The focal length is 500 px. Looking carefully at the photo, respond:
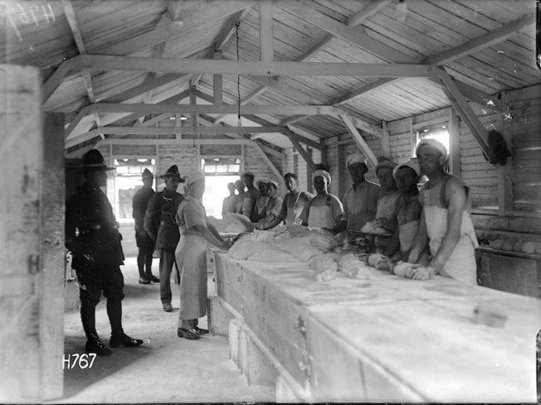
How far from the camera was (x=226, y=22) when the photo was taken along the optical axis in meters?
7.98

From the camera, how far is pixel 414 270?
3.20 metres

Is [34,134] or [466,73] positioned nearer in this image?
[34,134]

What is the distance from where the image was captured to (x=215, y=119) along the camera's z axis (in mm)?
16044

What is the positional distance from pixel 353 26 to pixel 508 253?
332 centimetres

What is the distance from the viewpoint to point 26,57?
5089 millimetres

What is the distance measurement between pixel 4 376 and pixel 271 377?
6.38ft

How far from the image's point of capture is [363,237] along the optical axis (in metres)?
4.34

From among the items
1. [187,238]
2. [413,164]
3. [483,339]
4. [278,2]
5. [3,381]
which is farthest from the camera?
[278,2]

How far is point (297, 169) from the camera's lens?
15.1m

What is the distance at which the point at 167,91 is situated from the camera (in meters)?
12.1

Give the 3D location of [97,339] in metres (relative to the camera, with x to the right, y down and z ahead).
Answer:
(-1.67, 1.32, 4.78)

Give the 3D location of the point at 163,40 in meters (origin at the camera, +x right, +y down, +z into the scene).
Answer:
(-1.25, -1.89, 5.76)

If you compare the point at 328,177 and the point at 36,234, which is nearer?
the point at 36,234

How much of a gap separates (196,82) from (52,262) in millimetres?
9216

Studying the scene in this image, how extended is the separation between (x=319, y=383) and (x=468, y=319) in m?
0.73

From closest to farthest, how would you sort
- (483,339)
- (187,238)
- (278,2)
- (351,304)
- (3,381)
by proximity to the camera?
(483,339)
(351,304)
(3,381)
(187,238)
(278,2)

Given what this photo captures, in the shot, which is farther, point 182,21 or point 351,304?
point 182,21

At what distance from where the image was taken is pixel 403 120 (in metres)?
8.98

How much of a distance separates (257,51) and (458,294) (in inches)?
282

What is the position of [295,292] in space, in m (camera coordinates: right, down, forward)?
(0.14, 0.51, 2.81)

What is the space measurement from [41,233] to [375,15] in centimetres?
449

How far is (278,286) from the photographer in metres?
3.04
